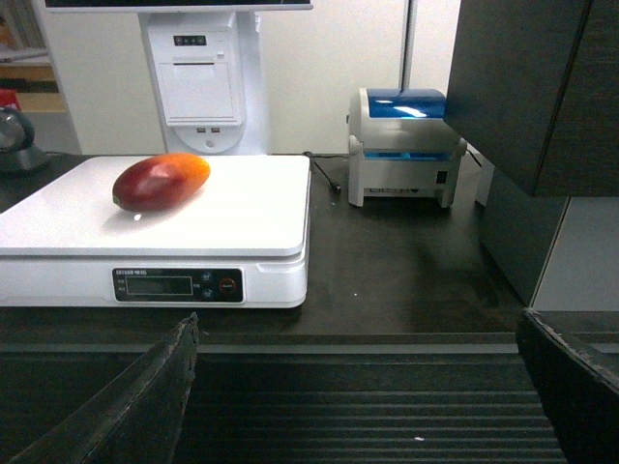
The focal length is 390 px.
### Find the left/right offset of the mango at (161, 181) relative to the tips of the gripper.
left by 182 mm

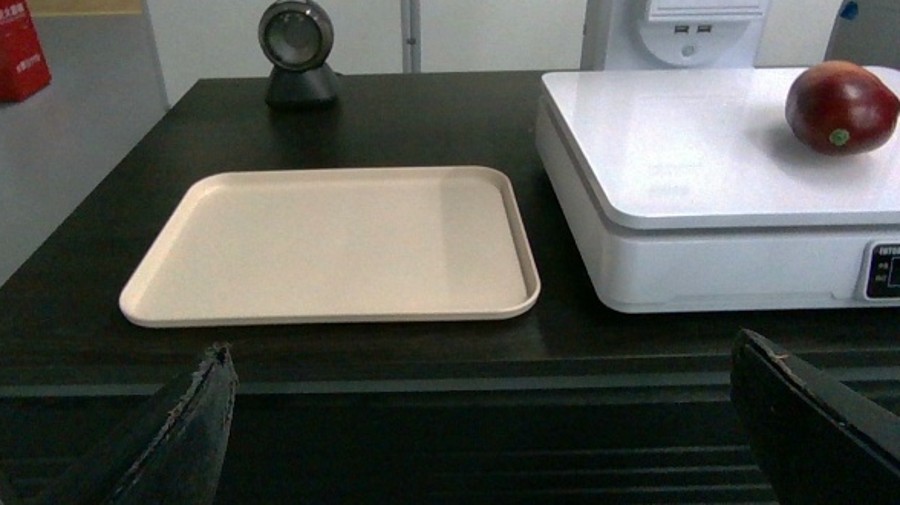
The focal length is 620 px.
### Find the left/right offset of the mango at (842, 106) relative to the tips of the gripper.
right by 274 mm

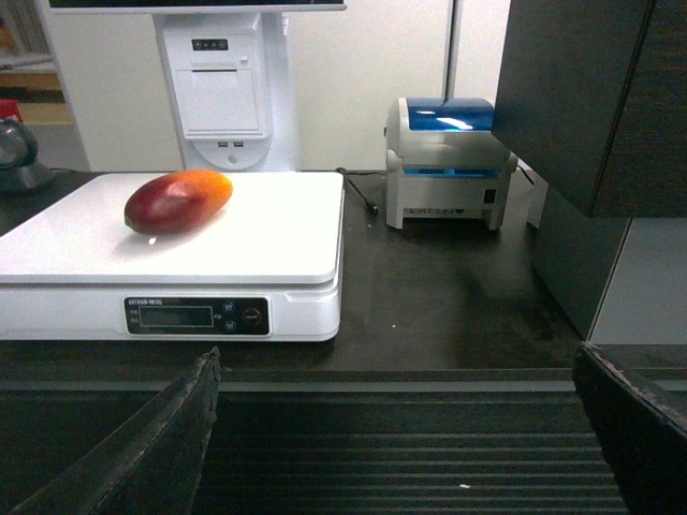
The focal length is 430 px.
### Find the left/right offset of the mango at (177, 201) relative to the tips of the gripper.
left by 183 mm

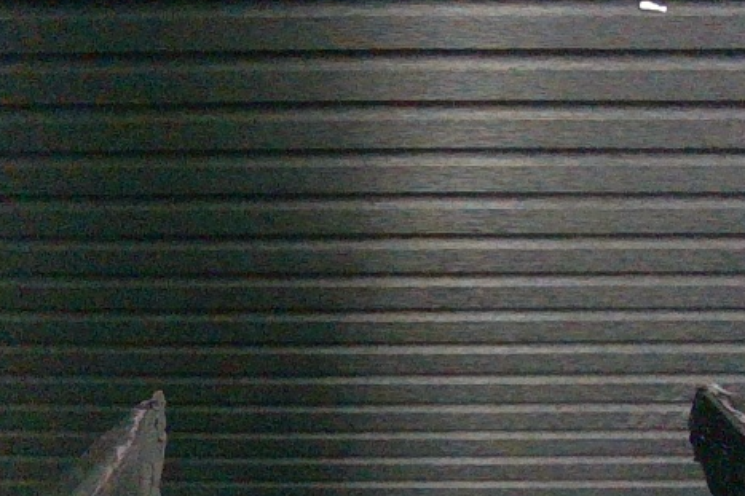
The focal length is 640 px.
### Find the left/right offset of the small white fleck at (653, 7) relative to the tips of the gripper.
right by 112 mm

